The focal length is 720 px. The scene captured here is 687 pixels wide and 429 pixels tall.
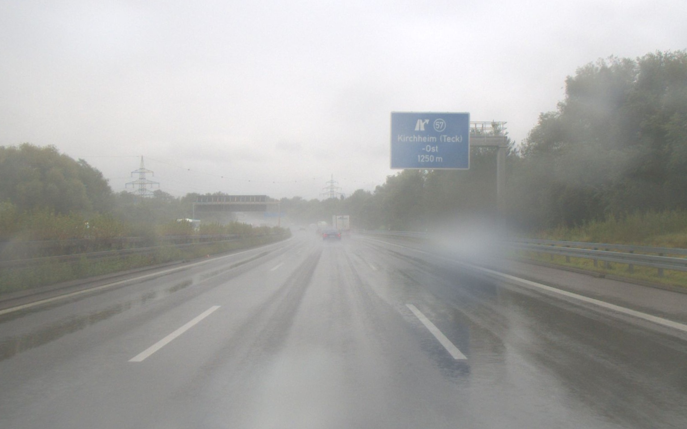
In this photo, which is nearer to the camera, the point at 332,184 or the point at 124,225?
the point at 124,225

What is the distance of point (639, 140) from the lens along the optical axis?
5636cm

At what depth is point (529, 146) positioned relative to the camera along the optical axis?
160ft

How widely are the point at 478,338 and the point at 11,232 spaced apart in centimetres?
3696

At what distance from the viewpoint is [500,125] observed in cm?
4915

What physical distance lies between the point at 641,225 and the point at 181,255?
21.1m

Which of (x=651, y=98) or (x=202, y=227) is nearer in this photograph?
(x=202, y=227)

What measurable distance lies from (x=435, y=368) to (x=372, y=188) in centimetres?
1261

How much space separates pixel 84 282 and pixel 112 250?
201 inches

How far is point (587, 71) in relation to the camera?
2278 inches

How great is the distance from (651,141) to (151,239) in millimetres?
36056

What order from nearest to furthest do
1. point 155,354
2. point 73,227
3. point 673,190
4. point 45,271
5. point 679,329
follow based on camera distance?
point 155,354 < point 679,329 < point 45,271 < point 73,227 < point 673,190

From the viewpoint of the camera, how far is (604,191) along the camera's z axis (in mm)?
51926

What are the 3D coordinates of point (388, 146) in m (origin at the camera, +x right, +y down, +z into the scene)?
(3.12, -4.49, 49.79)

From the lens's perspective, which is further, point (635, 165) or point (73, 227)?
point (635, 165)

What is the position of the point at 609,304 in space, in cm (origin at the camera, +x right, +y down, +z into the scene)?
(525, 171, 1418)

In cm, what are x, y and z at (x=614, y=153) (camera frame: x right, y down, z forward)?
(1933, -419, 5132)

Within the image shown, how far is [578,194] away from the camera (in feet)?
186

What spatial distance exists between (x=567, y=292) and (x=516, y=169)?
109 feet

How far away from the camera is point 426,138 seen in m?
49.8

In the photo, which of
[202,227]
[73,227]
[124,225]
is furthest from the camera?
[202,227]

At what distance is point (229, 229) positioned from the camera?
58151mm

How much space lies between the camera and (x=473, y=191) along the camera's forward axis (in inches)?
1963
